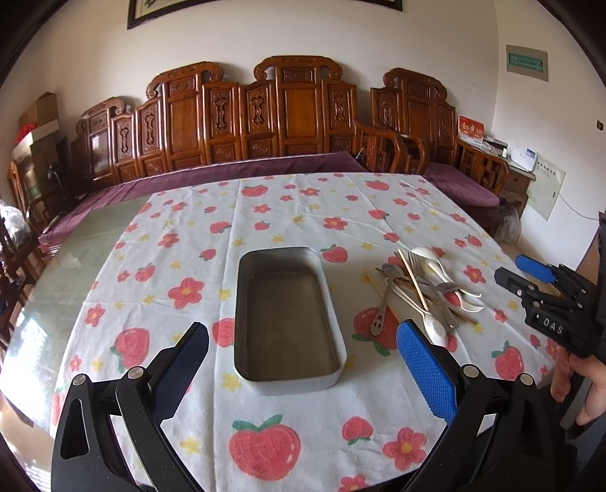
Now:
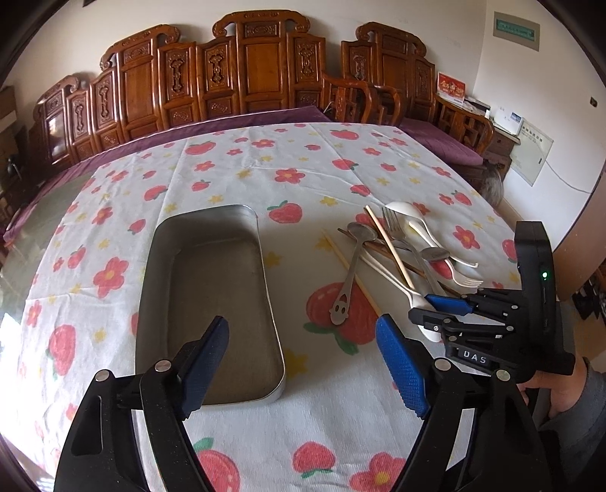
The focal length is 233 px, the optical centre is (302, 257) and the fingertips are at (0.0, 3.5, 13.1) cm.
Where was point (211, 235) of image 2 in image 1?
[281, 268]
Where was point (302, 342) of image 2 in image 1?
[351, 347]
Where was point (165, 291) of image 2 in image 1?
[244, 307]
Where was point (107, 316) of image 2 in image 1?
[186, 323]
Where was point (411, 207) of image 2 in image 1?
[430, 251]
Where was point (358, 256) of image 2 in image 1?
[389, 288]
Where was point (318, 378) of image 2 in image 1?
[362, 371]
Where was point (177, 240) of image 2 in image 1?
[254, 269]
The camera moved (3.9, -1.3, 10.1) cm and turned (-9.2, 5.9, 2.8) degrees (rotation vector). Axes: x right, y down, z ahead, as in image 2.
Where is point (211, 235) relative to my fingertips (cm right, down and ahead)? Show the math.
Match in image 1: (281, 268)
Lens distortion: too large to triangulate
Depth by eye ≈ 28.3 cm
Right of the camera ≈ -11.6 cm
Down from the camera ≈ -2.8 cm
From the fingertips = (right, down, depth) - fingertips = (-11.6, -2.8, 28.3) - (0.0, 3.5, 13.1) = (-11.6, -6.3, 15.2) cm
Would closing now pinch that exact spot? no
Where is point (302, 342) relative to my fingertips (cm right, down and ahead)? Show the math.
Match in image 1: (351, 347)
Lens distortion: too large to triangulate
Depth by eye ≈ 21.5 cm
Right of the camera ≈ 0.0 cm
Down from the camera ≈ 8.2 cm
From the fingertips = (right, down, depth) - fingertips = (0.0, 8.2, 21.5) - (0.0, 3.5, 13.1) = (0.0, 4.7, 8.4) cm
Would closing now pinch that exact spot? no
